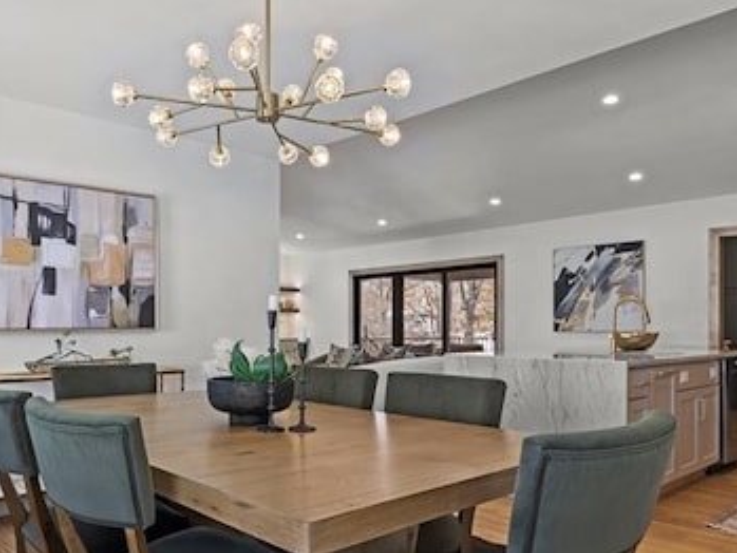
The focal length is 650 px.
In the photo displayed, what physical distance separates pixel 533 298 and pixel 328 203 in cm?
281

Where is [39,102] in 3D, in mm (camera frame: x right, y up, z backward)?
(-1924, 1011, -3683)

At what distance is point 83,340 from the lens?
3833 mm

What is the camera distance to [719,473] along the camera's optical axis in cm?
504

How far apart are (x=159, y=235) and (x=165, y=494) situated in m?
3.03

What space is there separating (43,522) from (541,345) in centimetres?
712

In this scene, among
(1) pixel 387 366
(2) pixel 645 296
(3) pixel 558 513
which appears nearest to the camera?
(3) pixel 558 513

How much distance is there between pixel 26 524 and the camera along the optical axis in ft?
6.46

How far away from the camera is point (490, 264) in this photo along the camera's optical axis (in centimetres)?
886

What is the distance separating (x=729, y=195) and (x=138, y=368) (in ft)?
20.4

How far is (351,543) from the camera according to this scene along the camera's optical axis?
1.22 metres

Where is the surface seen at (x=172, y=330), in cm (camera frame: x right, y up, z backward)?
(-135, -37, -433)

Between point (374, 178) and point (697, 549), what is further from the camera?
point (374, 178)

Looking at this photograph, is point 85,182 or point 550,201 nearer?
point 85,182

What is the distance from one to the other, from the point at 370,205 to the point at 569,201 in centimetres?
232

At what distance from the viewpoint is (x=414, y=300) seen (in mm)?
9944

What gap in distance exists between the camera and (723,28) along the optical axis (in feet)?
15.1

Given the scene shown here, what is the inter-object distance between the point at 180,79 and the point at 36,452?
8.06ft

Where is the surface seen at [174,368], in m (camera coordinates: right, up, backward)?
(-1.30, -0.62, -4.20)

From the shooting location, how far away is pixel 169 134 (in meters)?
2.63

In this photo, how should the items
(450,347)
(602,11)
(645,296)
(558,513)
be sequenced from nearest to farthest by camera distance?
1. (558,513)
2. (602,11)
3. (645,296)
4. (450,347)

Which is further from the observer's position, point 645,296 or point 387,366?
point 645,296

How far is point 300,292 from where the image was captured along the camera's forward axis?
1129 cm
